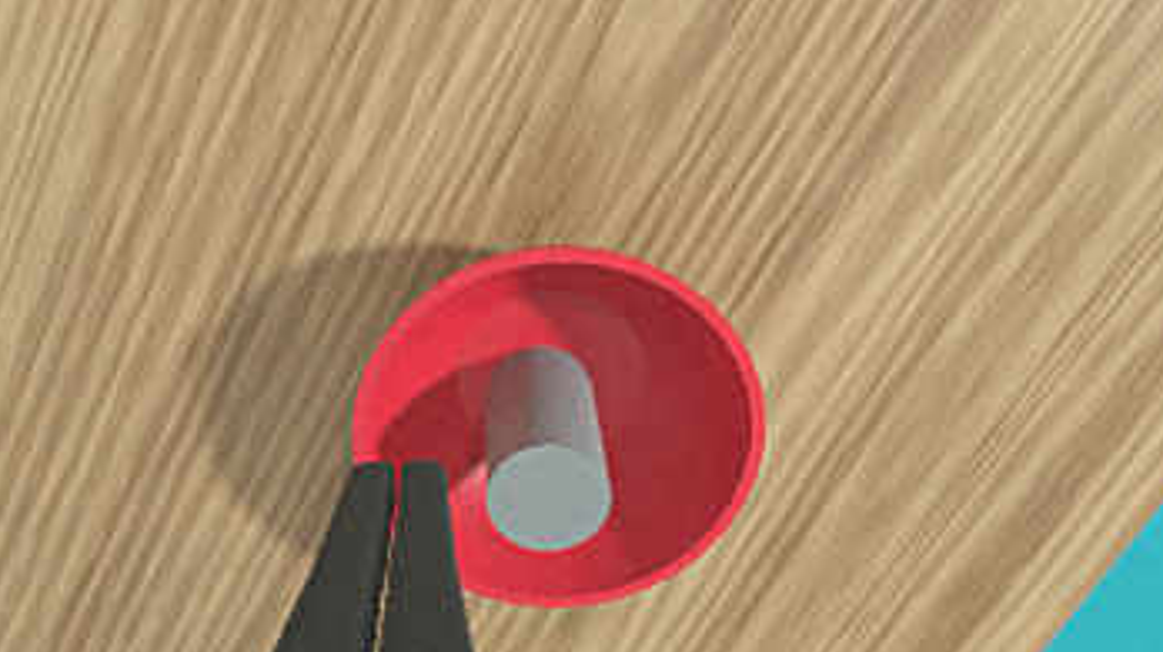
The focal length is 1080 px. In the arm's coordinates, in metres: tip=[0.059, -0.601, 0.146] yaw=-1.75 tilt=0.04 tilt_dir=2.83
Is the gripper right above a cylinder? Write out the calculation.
Cylinder: pixel (546, 449)
Where the gripper would land: (446, 120)
Offset right in the picture ≈ 0.019 m
Offset up in the picture ≈ -0.056 m
Picture right, in the arm's axes = (cos(yaw), sin(yaw)) = (cos(-1.75), sin(-1.75)) = (-0.178, -0.984)
Picture up, in the arm's axes = (-sin(yaw), cos(yaw)) = (0.984, -0.178)
Move = offset right × picture right + offset up × picture up = 0.019 × (-0.178, -0.984) + (-0.056) × (0.984, -0.178) = (-0.058, -0.009) m
Target = tip + move = (0.059, -0.601) + (-0.058, -0.009) = (0.001, -0.610) m
Length of the move = √((-0.058)² + (-0.009)²) = 0.059 m
Lined up (within 0.02 m)? 0.059 ≥ 0.02, so no
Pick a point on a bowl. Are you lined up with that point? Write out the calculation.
Bowl: pixel (639, 386)
Where the gripper would land: (446, 120)
Offset right in the picture ≈ 0.045 m
Offset up in the picture ≈ -0.067 m
Picture right, in the arm's axes = (cos(yaw), sin(yaw)) = (cos(-1.75), sin(-1.75)) = (-0.178, -0.984)
Picture up, in the arm's axes = (-sin(yaw), cos(yaw)) = (0.984, -0.178)
Move = offset right × picture right + offset up × picture up = 0.045 × (-0.178, -0.984) + (-0.067) × (0.984, -0.178) = (-0.074, -0.032) m
Target = tip + move = (0.059, -0.601) + (-0.074, -0.032) = (-0.015, -0.633) m
Length of the move = √((-0.074)² + (-0.032)²) = 0.081 m
Lined up (within 0.02 m)? 0.081 ≥ 0.02, so no
